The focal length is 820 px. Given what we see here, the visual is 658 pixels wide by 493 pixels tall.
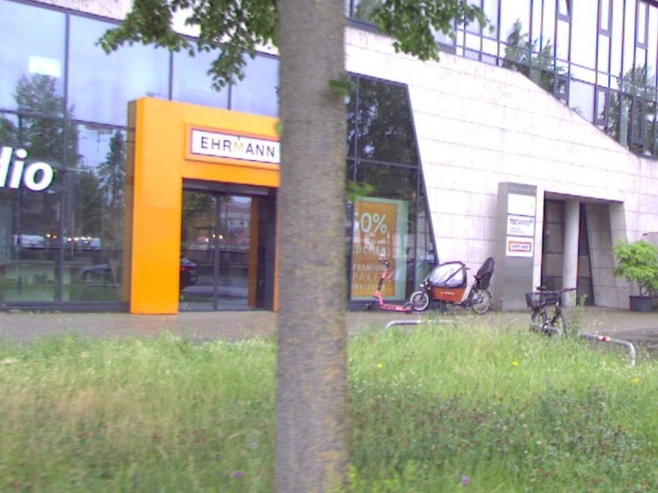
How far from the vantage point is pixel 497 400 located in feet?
23.0

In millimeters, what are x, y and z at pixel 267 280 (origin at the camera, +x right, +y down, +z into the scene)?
(-1334, 725, 18681)

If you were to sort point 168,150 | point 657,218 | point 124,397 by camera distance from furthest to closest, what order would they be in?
point 657,218
point 168,150
point 124,397

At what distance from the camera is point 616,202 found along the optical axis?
26055 mm

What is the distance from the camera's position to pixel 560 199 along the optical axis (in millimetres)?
26285

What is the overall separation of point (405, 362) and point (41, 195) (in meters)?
9.22

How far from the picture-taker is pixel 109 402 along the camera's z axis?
6483mm

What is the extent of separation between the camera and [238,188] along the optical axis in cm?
1795

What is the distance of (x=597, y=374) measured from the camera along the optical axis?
7.50 meters

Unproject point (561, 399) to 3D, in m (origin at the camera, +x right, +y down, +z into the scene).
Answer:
(2.04, 1.29, 7.02)

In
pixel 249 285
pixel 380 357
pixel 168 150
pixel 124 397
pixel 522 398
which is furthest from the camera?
pixel 249 285

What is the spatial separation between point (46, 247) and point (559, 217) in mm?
18079

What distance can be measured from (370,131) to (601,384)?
2921 centimetres

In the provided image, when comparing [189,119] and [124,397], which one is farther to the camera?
[189,119]

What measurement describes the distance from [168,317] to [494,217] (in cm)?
1017

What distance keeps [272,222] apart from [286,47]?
15.1m

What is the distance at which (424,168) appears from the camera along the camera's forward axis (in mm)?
20832

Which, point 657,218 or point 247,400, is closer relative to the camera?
point 247,400

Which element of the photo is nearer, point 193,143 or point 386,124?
point 193,143

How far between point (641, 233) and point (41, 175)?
740 inches

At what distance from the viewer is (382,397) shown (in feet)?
21.7

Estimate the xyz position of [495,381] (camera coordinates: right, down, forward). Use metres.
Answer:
(1.54, 1.19, 7.42)

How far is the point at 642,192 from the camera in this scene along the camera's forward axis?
2629 centimetres
